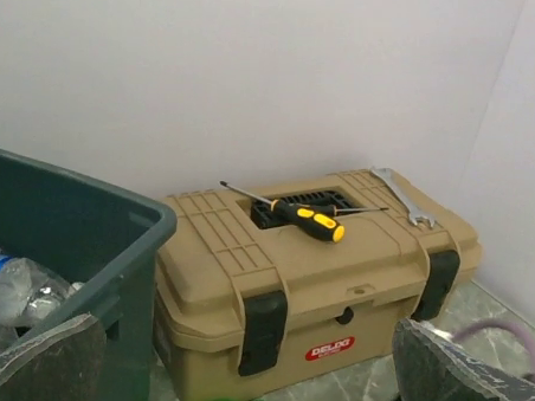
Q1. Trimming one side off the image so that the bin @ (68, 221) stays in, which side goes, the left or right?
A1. right

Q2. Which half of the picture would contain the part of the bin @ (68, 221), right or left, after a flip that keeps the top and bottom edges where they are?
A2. right

